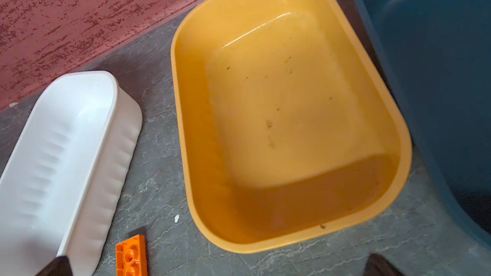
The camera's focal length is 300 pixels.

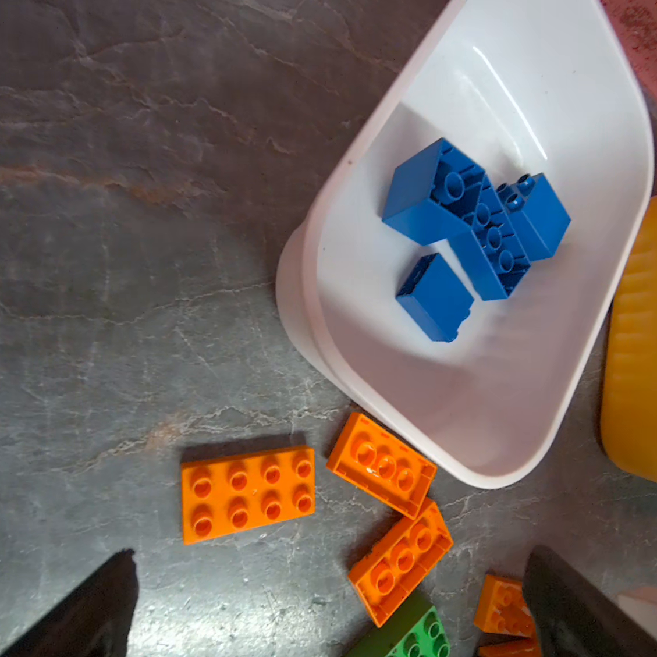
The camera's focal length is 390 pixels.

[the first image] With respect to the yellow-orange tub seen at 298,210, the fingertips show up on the left side of the frame.
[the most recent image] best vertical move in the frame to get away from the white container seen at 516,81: down
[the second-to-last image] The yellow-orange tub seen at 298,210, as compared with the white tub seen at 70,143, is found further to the right in the image.
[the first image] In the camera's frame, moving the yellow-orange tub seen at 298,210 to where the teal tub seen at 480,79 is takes 5.2 inches to the right, 4.1 inches up and 1.0 inches back.
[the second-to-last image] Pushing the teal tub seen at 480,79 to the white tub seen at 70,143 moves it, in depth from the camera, farther
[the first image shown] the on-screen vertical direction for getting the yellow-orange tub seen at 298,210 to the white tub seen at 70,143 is up
